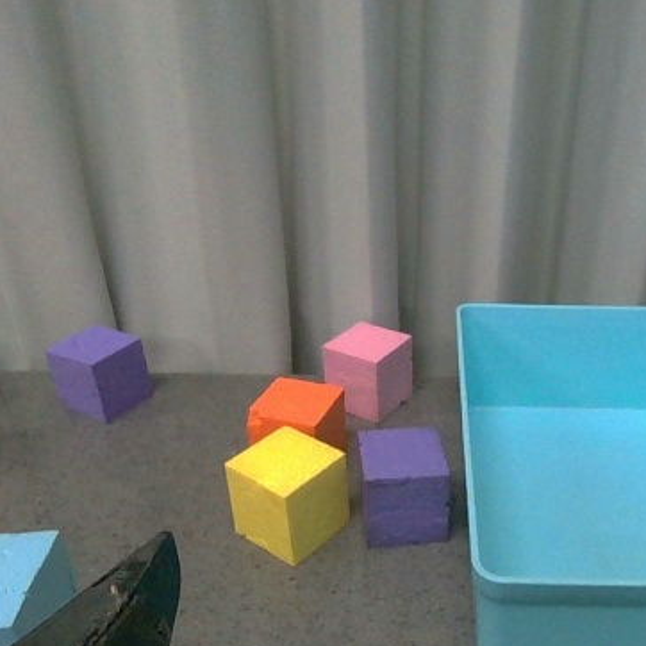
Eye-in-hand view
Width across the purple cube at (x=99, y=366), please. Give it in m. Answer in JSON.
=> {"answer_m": 0.083}
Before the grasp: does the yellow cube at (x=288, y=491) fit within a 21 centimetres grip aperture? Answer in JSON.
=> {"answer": true}
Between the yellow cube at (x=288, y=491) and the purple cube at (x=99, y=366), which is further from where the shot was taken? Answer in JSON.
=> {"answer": "purple cube"}
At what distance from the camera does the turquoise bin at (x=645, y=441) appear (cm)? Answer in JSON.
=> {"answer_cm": 61.2}
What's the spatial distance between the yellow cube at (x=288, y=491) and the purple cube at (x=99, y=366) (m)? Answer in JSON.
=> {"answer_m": 0.267}
